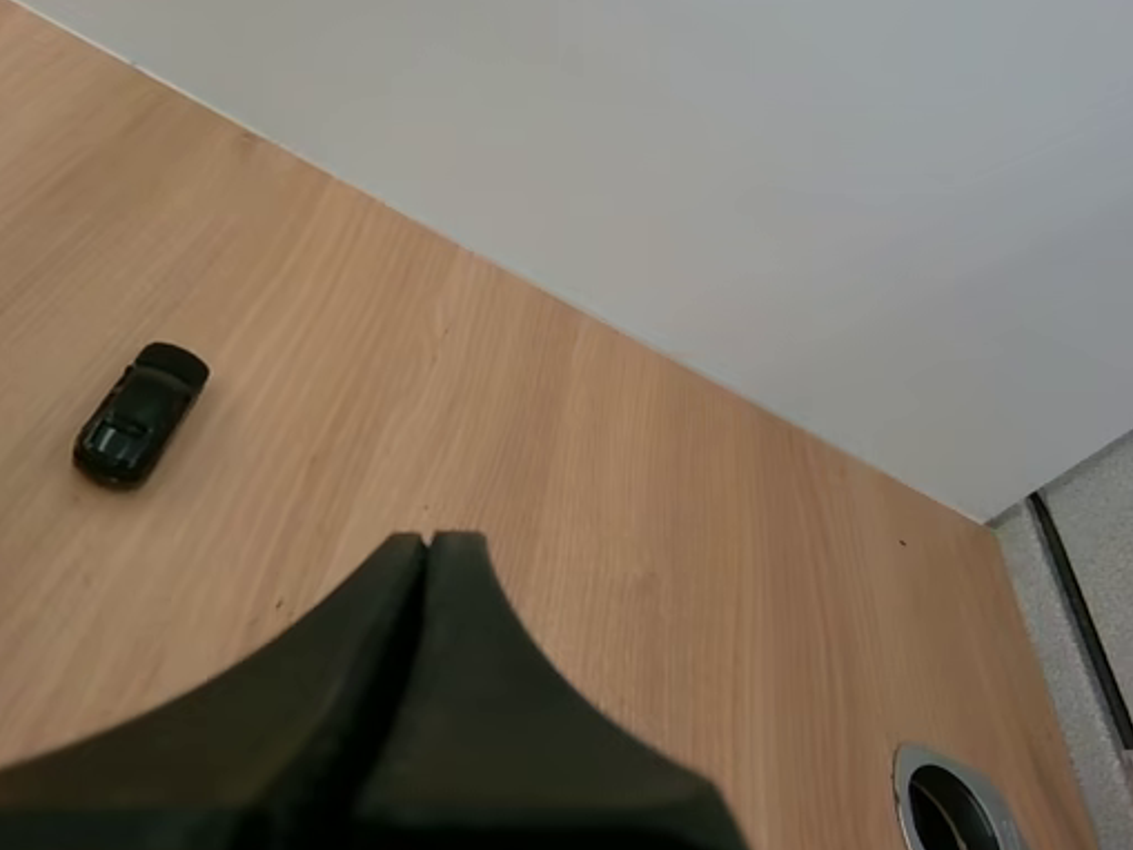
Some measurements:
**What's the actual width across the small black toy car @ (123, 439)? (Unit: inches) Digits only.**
1

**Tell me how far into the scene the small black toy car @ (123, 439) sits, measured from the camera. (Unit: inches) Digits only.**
12

